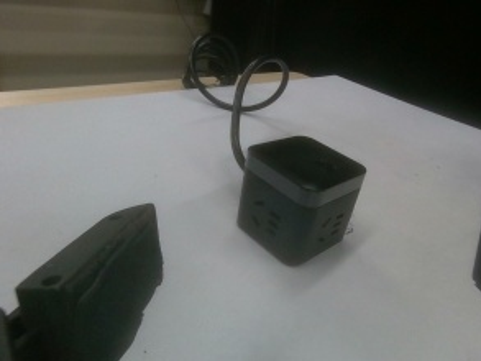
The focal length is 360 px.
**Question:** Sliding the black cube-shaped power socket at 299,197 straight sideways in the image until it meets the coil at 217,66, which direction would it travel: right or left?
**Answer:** left

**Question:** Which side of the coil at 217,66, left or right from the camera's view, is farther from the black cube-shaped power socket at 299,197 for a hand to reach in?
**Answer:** left

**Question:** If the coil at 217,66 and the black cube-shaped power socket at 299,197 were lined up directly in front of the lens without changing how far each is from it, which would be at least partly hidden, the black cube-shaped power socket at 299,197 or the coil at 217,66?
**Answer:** the coil

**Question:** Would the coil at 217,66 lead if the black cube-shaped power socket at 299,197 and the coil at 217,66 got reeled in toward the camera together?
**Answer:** no

